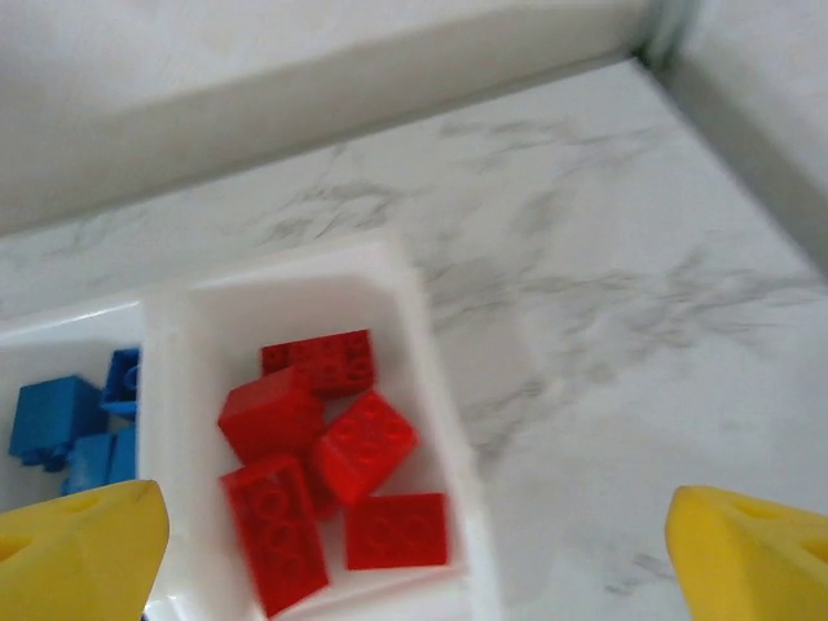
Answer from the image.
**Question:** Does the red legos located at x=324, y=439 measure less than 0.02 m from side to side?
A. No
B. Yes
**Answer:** A

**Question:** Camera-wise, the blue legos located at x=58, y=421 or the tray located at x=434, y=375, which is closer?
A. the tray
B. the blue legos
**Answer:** A

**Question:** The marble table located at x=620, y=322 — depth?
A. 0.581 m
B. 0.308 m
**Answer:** B

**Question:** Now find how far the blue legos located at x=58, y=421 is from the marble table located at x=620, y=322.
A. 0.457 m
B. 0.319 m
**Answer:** B

